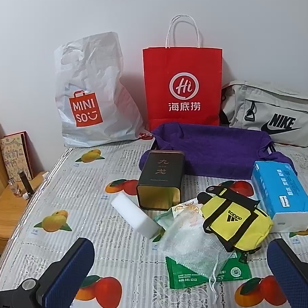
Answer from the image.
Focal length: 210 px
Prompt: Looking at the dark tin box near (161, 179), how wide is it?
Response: Approximately 3.0 in.

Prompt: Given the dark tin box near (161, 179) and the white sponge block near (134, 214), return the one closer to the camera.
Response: The white sponge block is closer to the camera.

